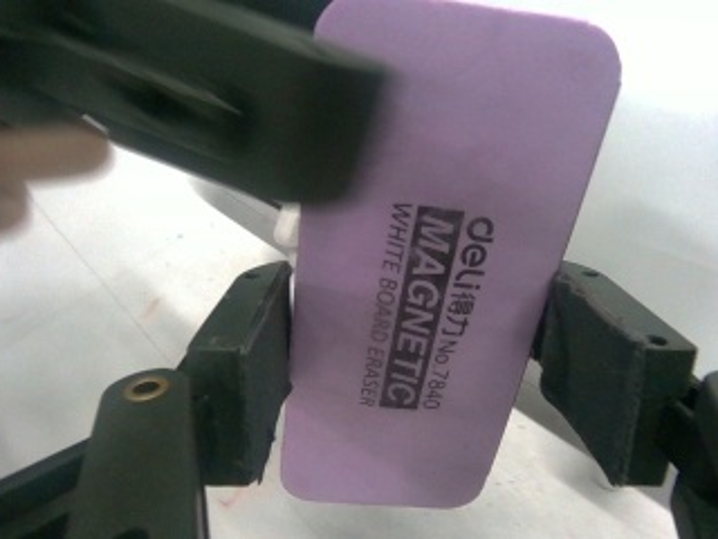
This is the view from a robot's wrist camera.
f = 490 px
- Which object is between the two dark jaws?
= A purple whiteboard eraser is between the two dark jaws.
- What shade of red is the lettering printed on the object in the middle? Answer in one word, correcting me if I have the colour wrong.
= Black
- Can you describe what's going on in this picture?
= A purple Deli magnetic whiteboard eraser is held up close to the camera, between dark gripper jaws. Another dark, blurry part crosses the upper left, with what looks like a fingertip near the left edge. The background is mostly pale white and grey.
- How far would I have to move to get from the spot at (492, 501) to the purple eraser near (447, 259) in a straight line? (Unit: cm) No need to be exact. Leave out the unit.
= 11
